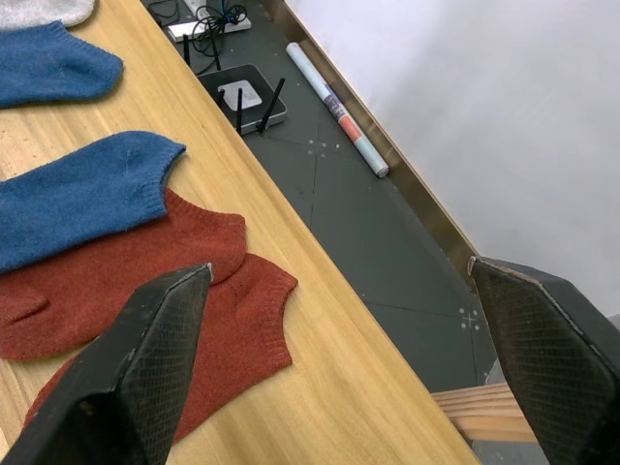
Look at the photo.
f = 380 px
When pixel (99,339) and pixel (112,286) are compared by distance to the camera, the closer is pixel (99,339).
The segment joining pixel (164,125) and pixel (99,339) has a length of 30cm.
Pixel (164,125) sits 33cm from the camera.
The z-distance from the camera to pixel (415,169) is 113cm.
